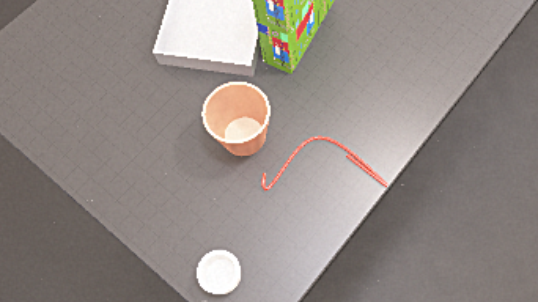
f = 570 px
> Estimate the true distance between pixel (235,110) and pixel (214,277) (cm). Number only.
21
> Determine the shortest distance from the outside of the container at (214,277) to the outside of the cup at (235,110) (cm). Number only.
12
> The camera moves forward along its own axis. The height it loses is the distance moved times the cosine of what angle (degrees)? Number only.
22
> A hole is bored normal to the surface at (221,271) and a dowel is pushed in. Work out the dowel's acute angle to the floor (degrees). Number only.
89
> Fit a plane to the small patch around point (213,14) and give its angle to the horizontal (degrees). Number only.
0
